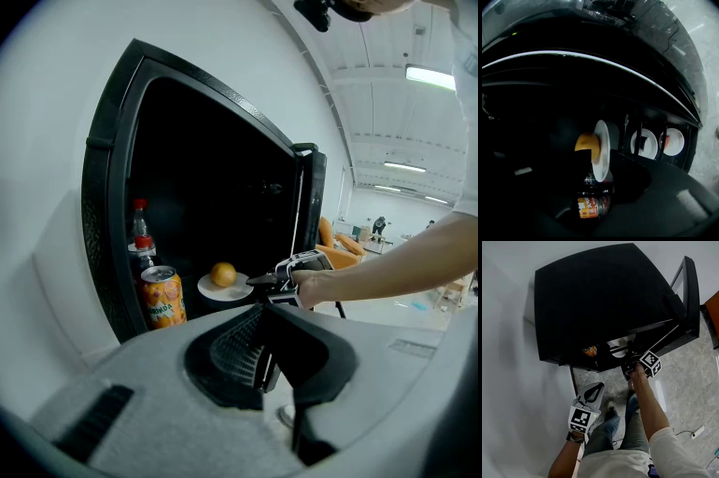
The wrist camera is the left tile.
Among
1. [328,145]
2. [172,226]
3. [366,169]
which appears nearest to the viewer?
[172,226]

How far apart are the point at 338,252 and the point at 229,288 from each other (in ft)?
4.45

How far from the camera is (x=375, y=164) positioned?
8.862 feet

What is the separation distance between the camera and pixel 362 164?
2959 mm

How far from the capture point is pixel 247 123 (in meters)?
0.17

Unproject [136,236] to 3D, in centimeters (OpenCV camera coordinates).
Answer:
(-20.3, -0.6, 25.2)

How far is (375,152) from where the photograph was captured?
7.211 ft

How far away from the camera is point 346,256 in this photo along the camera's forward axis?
1170mm

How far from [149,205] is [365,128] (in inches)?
143.84

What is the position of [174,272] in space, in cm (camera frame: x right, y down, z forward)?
(-10.3, 5.2, 21.4)

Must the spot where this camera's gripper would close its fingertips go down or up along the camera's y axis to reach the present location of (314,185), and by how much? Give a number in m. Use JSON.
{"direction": "up", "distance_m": 0.178}

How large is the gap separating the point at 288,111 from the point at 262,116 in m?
1.08

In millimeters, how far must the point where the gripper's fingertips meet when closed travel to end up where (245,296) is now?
257

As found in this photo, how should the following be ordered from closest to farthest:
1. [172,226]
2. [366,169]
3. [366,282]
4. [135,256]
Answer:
[366,282], [135,256], [172,226], [366,169]

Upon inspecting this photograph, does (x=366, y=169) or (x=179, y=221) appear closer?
(x=179, y=221)

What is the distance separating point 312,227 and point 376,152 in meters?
4.23

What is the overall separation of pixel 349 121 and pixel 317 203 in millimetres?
3206

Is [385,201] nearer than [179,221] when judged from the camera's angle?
No

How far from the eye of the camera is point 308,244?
1.063 ft

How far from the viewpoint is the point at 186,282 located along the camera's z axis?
44.4 cm

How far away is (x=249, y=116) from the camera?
0.532ft

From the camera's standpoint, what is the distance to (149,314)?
7.24 inches

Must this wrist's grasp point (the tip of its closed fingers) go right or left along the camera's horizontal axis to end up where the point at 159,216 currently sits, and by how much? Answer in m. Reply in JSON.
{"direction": "left", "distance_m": 0.236}

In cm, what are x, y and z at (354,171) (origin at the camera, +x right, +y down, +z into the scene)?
(374.5, -224.9, 342.7)

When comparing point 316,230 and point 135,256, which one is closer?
point 135,256

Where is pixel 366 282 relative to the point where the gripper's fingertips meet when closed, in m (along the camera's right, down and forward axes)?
(0.175, 0.018, 0.054)

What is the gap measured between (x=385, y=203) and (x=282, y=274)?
233.12 inches
